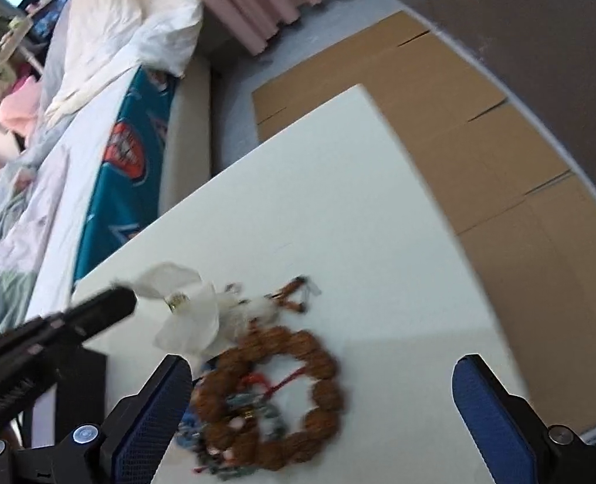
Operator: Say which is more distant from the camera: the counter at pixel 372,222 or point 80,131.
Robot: point 80,131
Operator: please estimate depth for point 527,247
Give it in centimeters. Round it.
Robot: 57cm
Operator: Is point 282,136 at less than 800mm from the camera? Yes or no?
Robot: yes
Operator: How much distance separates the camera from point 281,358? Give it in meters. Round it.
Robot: 0.22m
